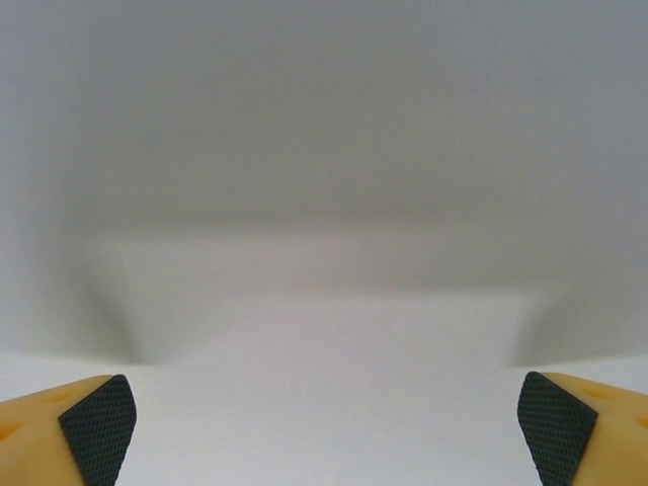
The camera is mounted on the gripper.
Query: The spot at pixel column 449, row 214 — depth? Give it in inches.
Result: 3.3 in
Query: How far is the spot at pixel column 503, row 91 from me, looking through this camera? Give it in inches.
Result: 2.9 in
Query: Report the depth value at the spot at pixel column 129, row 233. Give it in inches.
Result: 3.4 in
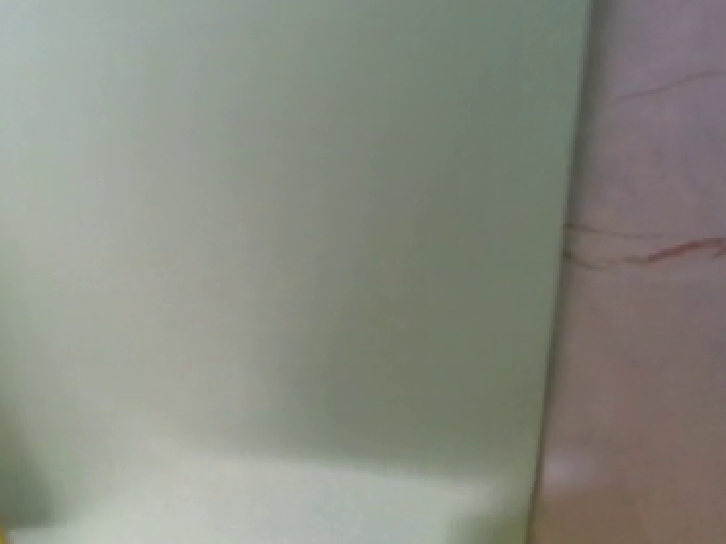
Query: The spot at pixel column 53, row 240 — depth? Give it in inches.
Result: 4.6 in
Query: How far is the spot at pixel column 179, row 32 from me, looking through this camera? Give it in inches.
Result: 3.6 in
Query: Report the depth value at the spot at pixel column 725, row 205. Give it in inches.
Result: 2.6 in
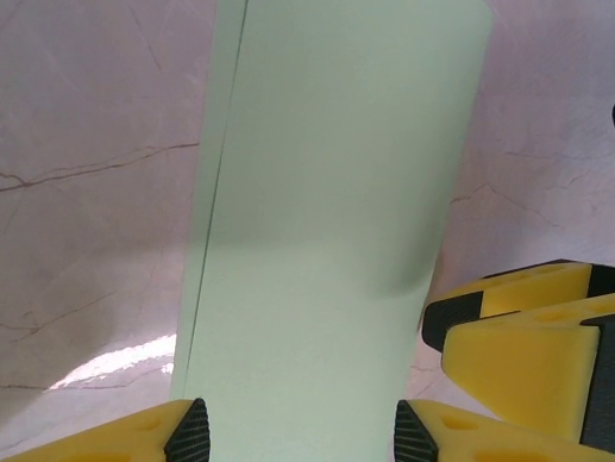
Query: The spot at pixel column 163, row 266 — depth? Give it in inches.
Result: 4.2 in
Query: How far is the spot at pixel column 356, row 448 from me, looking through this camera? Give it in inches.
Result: 7.1 in
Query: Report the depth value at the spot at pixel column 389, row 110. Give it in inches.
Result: 5.7 in
